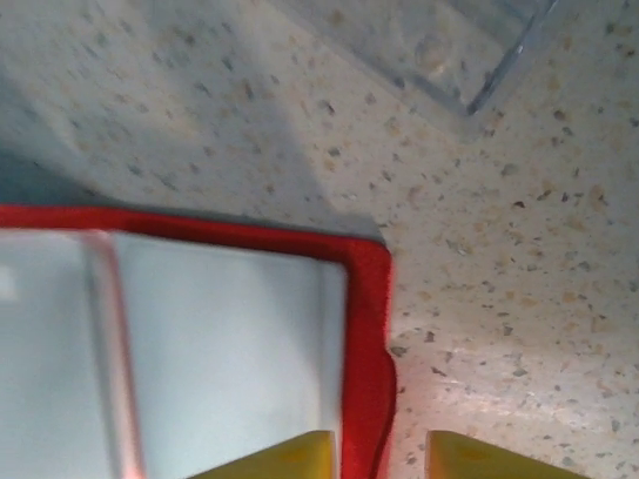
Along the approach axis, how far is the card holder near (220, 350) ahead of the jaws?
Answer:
4.5 cm
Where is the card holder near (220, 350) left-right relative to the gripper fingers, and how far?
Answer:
4.7 cm to the left
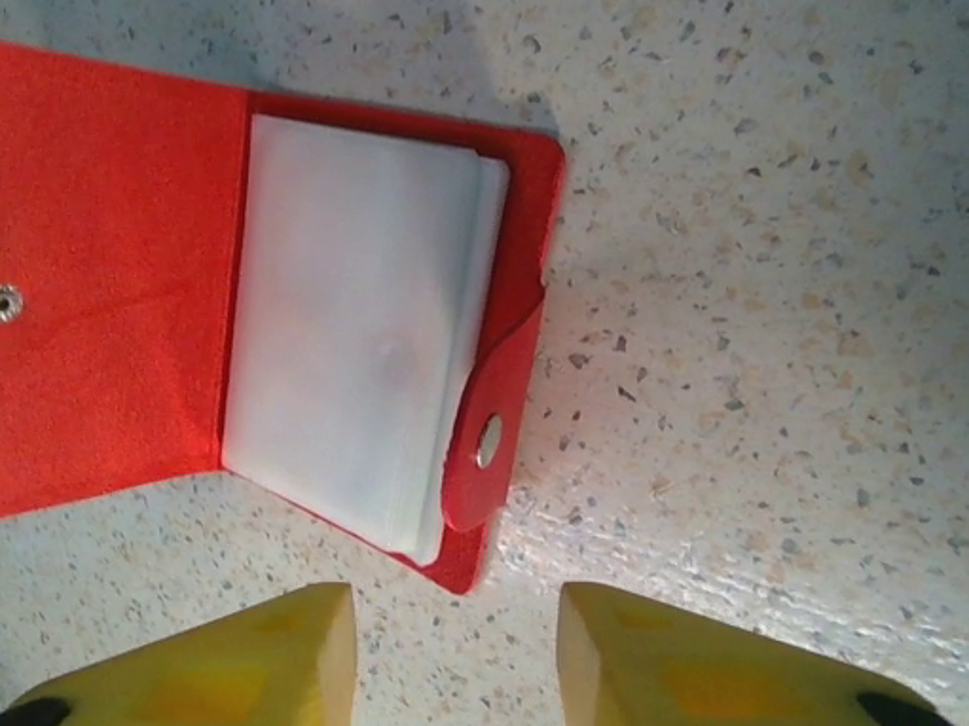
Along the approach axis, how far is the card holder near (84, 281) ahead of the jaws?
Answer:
8.6 cm
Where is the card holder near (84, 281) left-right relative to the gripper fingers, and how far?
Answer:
8.2 cm to the left
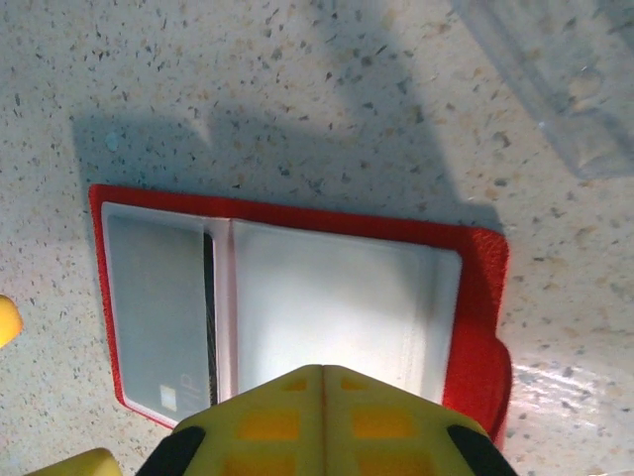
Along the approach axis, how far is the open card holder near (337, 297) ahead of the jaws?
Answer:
3.0 cm
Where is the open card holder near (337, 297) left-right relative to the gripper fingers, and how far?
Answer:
0.4 cm to the right
